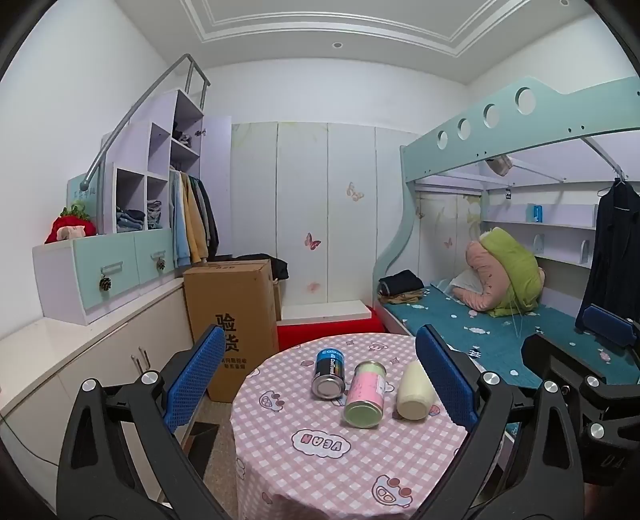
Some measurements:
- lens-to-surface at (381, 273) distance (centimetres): 198
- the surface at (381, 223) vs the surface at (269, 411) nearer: surface at (269, 411)
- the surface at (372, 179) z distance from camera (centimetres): 189
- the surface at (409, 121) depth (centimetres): 188
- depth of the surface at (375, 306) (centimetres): 195
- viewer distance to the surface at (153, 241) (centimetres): 102
